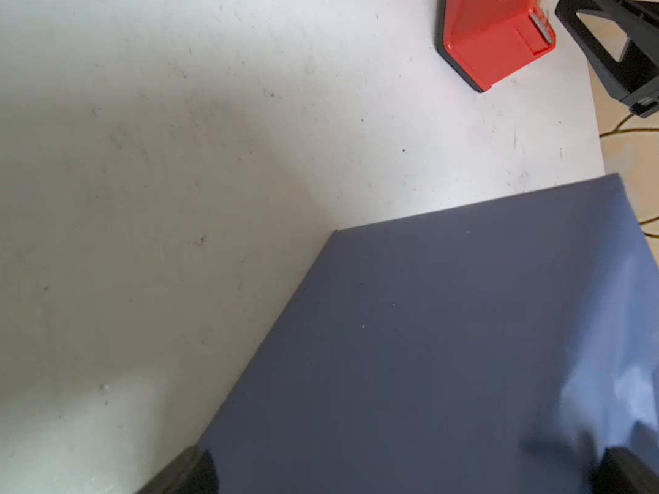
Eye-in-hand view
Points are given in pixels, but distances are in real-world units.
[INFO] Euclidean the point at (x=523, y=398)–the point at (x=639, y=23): 26.2 centimetres
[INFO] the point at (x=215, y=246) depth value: 17.1 centimetres
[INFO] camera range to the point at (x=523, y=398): 8.4 centimetres
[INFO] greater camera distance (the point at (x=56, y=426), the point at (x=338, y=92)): The point at (x=338, y=92)
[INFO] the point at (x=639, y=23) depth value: 22.2 centimetres
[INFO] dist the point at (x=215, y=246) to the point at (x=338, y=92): 10.0 centimetres
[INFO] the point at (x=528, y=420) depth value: 8.0 centimetres
